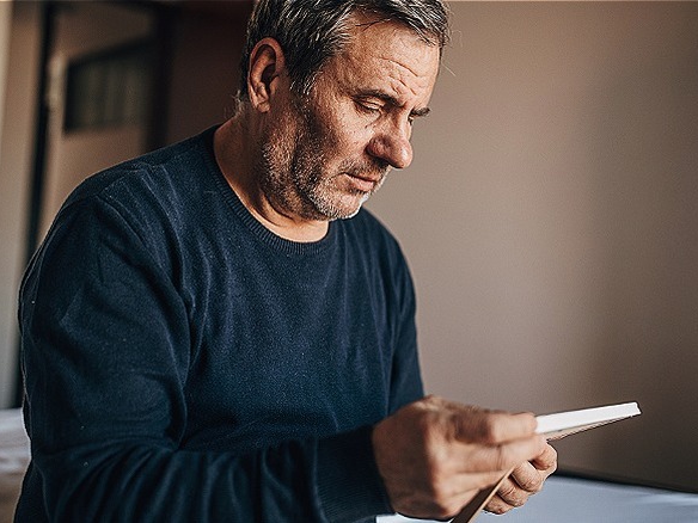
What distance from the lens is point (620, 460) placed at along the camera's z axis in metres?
2.93

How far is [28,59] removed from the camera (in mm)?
4601

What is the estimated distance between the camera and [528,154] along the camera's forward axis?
322 centimetres

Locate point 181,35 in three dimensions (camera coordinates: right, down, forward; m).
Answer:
(-0.80, -1.08, 4.65)

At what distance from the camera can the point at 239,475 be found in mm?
917

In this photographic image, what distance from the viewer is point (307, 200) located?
1264 mm

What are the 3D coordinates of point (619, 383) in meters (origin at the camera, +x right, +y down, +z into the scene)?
(0.80, 0.36, 2.91)

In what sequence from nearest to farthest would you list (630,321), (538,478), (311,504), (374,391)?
(311,504), (538,478), (374,391), (630,321)

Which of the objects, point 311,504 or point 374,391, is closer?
point 311,504

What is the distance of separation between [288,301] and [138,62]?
385cm

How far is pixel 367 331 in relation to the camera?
4.56ft

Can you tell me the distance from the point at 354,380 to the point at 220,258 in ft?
0.88

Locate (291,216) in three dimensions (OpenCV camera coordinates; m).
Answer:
(-0.08, -0.06, 1.30)

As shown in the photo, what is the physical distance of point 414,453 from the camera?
2.78 feet

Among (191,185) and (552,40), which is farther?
(552,40)

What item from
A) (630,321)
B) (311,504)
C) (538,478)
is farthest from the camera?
(630,321)

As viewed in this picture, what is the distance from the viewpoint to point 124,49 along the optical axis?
490 centimetres

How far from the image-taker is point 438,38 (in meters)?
1.26

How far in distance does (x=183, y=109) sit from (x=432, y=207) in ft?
5.50

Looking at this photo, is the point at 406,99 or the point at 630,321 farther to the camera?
the point at 630,321

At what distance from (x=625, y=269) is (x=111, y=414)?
225 centimetres

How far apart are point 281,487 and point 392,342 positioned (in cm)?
63

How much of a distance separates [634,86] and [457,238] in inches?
31.7
